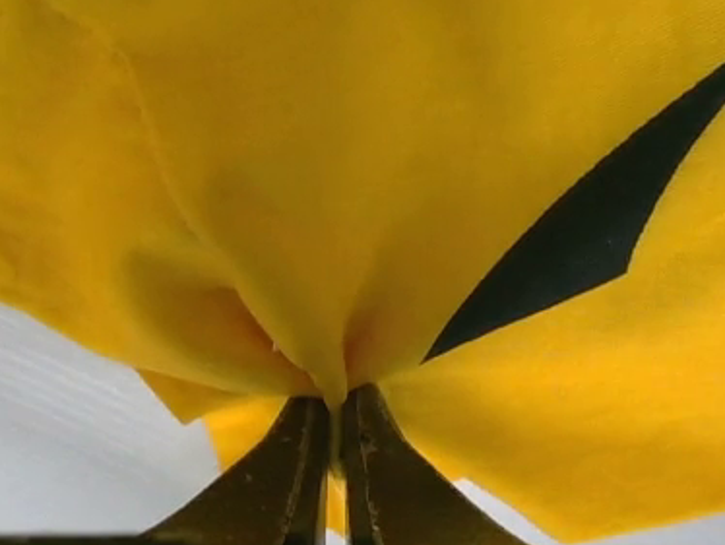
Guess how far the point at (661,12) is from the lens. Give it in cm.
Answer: About 10.3 centimetres.
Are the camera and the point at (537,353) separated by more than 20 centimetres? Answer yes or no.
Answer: No
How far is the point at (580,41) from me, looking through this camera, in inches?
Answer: Roughly 4.2 inches from the viewpoint.
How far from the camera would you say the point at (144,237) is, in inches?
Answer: 4.8 inches from the camera.
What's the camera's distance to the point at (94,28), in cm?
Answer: About 10.8 centimetres.
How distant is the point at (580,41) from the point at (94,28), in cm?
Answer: 6.9 centimetres or so.
